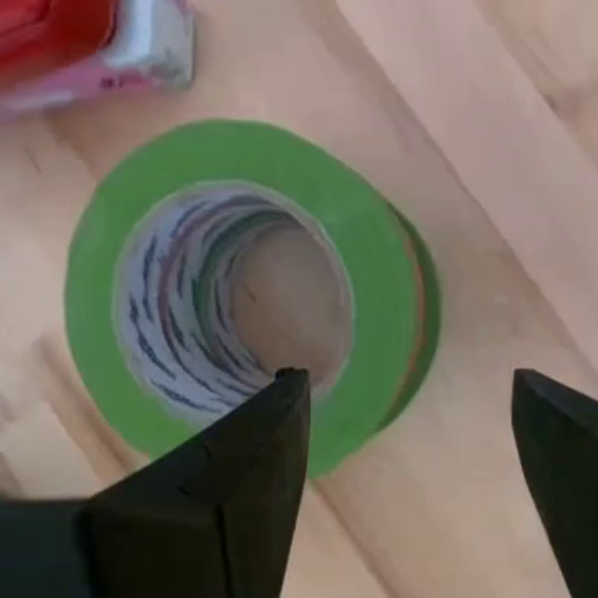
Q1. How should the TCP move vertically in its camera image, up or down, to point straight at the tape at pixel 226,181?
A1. up

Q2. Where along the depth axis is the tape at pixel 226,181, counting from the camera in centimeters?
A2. about 16.4cm

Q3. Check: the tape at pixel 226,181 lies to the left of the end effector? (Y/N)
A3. Y

